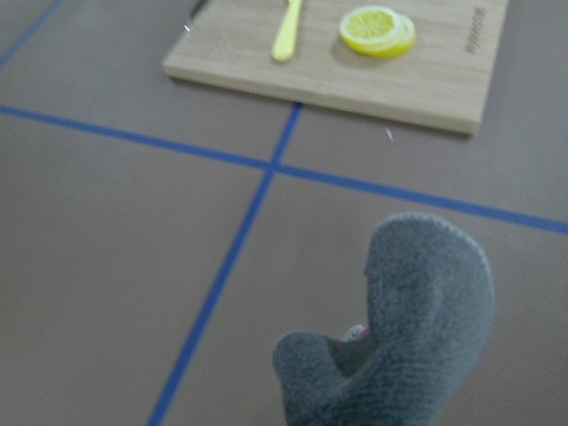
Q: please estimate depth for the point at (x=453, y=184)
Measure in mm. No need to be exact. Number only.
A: 343
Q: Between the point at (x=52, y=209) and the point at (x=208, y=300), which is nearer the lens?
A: point at (x=208, y=300)
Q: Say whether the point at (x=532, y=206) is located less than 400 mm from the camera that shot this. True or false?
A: True.
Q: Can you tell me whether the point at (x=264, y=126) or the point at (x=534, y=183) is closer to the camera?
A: point at (x=534, y=183)
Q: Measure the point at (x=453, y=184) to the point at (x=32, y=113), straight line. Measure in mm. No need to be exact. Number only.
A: 445
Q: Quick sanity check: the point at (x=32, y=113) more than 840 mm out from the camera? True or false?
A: False.
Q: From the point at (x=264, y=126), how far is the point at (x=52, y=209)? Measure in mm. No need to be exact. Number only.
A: 216
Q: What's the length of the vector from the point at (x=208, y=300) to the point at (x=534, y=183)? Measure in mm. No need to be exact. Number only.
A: 280
